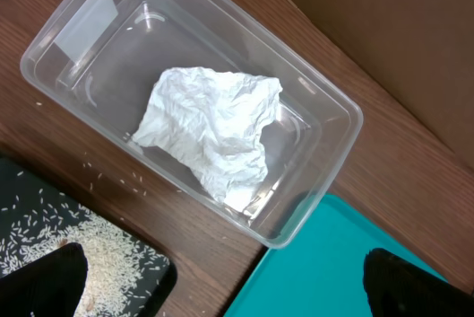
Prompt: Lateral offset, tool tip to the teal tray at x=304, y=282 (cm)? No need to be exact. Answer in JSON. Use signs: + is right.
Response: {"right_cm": 11}

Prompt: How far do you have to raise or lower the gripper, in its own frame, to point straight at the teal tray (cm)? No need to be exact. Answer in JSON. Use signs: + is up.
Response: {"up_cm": -27}

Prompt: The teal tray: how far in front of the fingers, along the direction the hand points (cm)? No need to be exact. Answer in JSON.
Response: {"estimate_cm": 22}

